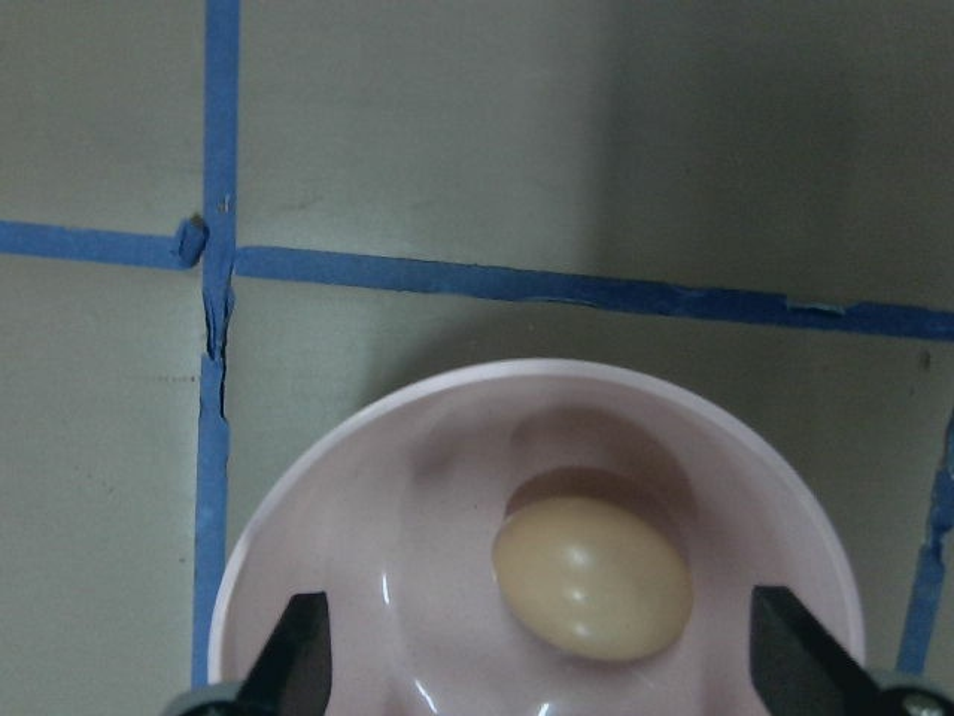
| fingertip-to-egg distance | 1.4 inches |
